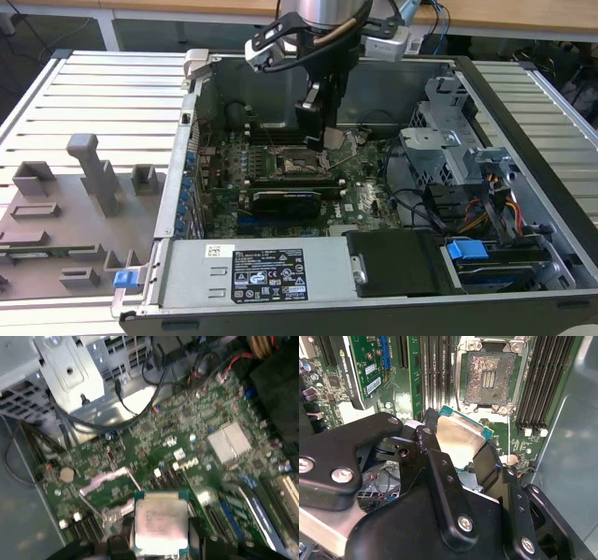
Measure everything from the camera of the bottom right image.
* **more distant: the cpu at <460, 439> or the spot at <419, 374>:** The spot at <419, 374>
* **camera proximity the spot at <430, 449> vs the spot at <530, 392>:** The spot at <430, 449>
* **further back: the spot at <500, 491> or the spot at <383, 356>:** The spot at <383, 356>
